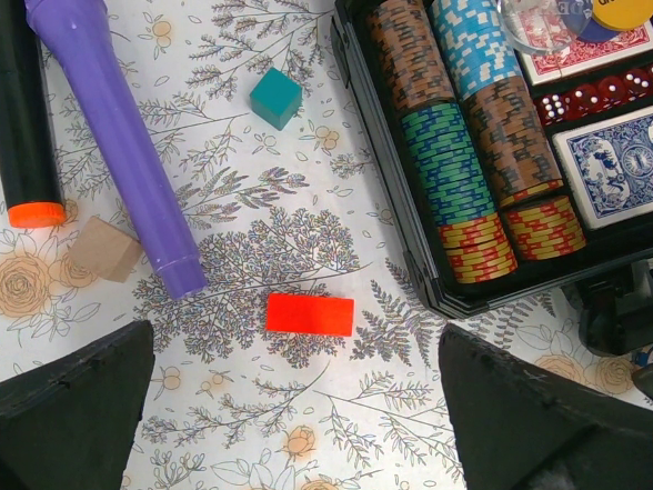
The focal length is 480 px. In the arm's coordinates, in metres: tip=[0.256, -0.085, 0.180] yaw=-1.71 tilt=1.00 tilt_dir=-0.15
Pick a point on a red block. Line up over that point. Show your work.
Red block: pixel (318, 316)
Going straight down, the gripper lands at: (290, 331)
Gap right in the image ≈ 0.018 m
Gap up in the image ≈ 0.010 m
Image right, in the arm's axes = (cos(yaw), sin(yaw)) = (cos(-1.71), sin(-1.71)) = (-0.139, -0.990)
Image up, in the arm's axes = (-sin(yaw), cos(yaw)) = (0.990, -0.139)
Move = gap right × image right + gap up × image up = 0.018 × (-0.139, -0.990) + 0.010 × (0.990, -0.139) = (0.007, -0.019) m
Target = tip + move = (0.256, -0.085) + (0.007, -0.019) = (0.263, -0.104) m
Distance to move = √(0.007² + (-0.019)²) = 0.02025 m
Lined up to begin with (within 0.02 m)? 0.02025 ≥ 0.02, so no
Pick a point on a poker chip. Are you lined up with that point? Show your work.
Poker chip: pixel (399, 25)
Going straight down, the gripper lands at: (290, 331)
Gap right in the image ≈ 0.067 m
Gap up in the image ≈ 0.188 m
Image right, in the arm's axes = (cos(yaw), sin(yaw)) = (cos(-1.71), sin(-1.71)) = (-0.139, -0.990)
Image up, in the arm's axes = (-sin(yaw), cos(yaw)) = (0.990, -0.139)
Move = gap right × image right + gap up × image up = 0.067 × (-0.139, -0.990) + 0.188 × (0.990, -0.139) = (0.177, -0.092) m
Target = tip + move = (0.256, -0.085) + (0.177, -0.092) = (0.433, -0.177) m
Distance to move = √(0.177² + (-0.092)²) = 0.199 m
Lined up (within 0.02 m)? 0.199 ≥ 0.02, so no
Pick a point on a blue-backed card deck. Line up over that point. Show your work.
Blue-backed card deck: pixel (634, 160)
Going straight down, the gripper lands at: (290, 331)
Gap right in the image ≈ 0.221 m
Gap up in the image ≈ 0.109 m
Image right, in the arm's axes = (cos(yaw), sin(yaw)) = (cos(-1.71), sin(-1.71)) = (-0.139, -0.990)
Image up, in the arm's axes = (-sin(yaw), cos(yaw)) = (0.990, -0.139)
Move = gap right × image right + gap up × image up = 0.221 × (-0.139, -0.990) + 0.109 × (0.990, -0.139) = (0.077, -0.234) m
Target = tip + move = (0.256, -0.085) + (0.077, -0.234) = (0.333, -0.319) m
Distance to move = √(0.077² + (-0.234)²) = 0.246 m
Lined up to begin with (within 0.02 m)? 0.246 ≥ 0.02, so no
